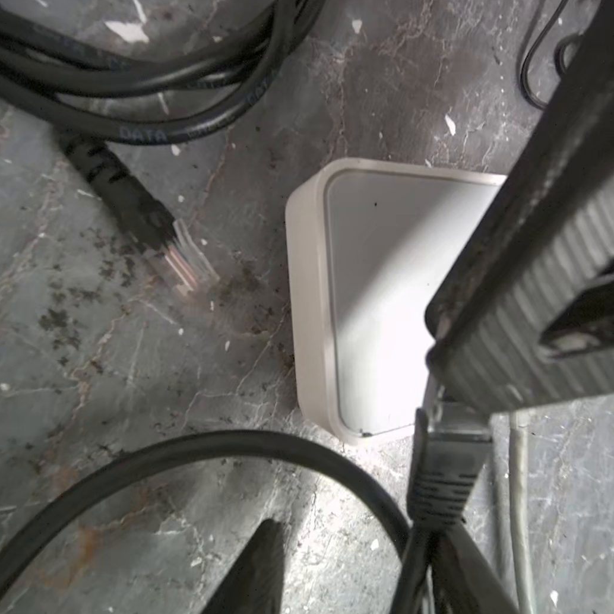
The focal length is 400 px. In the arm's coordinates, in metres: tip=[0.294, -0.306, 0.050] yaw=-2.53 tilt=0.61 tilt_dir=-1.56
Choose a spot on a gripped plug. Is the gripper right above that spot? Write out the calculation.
Gripped plug: at (448, 467)
Going straight down, the gripper lands at: (353, 547)
Error right in the picture: about 0.007 m
Error up in the picture: about 0.024 m
Picture right, in the arm's axes = (cos(yaw), sin(yaw)) = (cos(-2.53), sin(-2.53)) = (-0.819, -0.574)
Picture up, in the arm's axes = (-sin(yaw), cos(yaw)) = (0.574, -0.819)
Move = error right * picture right + error up * picture up = 0.007 * (-0.819, -0.574) + 0.024 * (0.574, -0.819) = (0.008, -0.024) m
Target = tip + move = (0.294, -0.306) + (0.008, -0.024) = (0.302, -0.330) m
Length of the move = sqrt(0.008^2 + (-0.024)^2) = 0.025 m
Lined up (within 0.02 m)? 0.025 >= 0.02, so no
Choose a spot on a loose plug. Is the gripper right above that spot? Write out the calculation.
Loose plug: at (152, 226)
Going straight down, the gripper lands at: (353, 547)
Error right in the picture: about -0.045 m
Error up in the picture: about 0.072 m
Picture right, in the arm's axes = (cos(yaw), sin(yaw)) = (cos(-2.53), sin(-2.53)) = (-0.819, -0.574)
Picture up, in the arm's axes = (-sin(yaw), cos(yaw)) = (0.574, -0.819)
Move = error right * picture right + error up * picture up = -0.045 * (-0.819, -0.574) + 0.072 * (0.574, -0.819) = (0.078, -0.033) m
Target = tip + move = (0.294, -0.306) + (0.078, -0.033) = (0.372, -0.339) m
Length of the move = sqrt(0.078^2 + (-0.033)^2) = 0.085 m
Lined up (within 0.02 m)? 0.085 >= 0.02, so no
